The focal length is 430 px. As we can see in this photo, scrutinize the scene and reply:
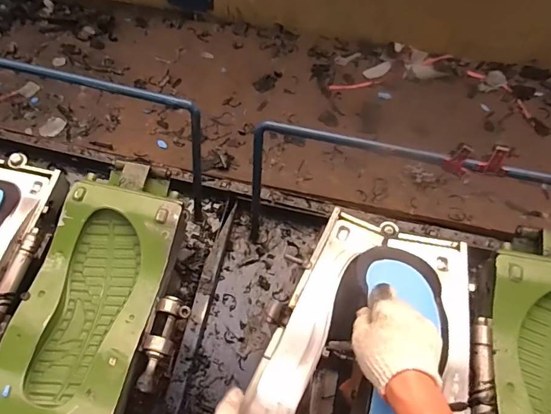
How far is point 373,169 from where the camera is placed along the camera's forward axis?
929 millimetres

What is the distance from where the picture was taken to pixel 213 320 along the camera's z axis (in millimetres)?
737

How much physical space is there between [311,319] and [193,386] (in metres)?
0.26

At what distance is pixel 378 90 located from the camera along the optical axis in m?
1.08

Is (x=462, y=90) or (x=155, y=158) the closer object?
(x=155, y=158)

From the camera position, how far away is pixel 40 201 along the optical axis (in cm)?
63.8

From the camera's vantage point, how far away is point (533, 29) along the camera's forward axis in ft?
3.54

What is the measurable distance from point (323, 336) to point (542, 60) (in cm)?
98.8

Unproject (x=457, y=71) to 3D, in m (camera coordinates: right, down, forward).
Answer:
(0.445, -0.330, 1.123)

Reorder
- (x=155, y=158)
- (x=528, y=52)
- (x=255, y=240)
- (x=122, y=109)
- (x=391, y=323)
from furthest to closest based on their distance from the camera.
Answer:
(x=528, y=52) → (x=122, y=109) → (x=155, y=158) → (x=255, y=240) → (x=391, y=323)

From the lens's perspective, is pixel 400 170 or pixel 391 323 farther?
pixel 400 170

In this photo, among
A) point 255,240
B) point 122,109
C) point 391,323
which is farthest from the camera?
point 122,109

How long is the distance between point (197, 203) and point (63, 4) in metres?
0.85

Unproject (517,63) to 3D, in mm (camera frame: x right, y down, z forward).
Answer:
(605, -357, 1159)

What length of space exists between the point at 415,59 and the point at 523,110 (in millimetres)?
276

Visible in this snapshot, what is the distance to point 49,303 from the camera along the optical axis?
1.850ft

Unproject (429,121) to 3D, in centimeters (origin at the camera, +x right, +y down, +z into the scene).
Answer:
(34.9, -19.2, 103.0)

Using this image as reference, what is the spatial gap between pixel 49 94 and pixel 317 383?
920mm

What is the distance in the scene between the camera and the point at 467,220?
2.861 feet

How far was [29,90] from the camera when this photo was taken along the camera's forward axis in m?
1.06

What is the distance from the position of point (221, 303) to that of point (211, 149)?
0.35m

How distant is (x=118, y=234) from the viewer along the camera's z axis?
0.64 meters

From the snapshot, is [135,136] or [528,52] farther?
[528,52]
